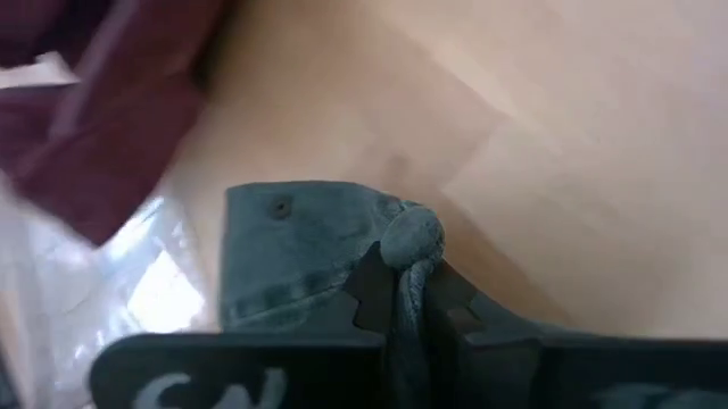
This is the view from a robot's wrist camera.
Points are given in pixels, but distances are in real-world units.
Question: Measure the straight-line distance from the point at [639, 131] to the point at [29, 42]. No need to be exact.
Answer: 30 cm

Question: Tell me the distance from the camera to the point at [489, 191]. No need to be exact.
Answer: 18 cm

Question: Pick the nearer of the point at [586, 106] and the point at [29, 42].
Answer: the point at [586, 106]

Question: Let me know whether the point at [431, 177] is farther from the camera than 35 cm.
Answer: no

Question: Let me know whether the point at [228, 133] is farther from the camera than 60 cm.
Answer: no

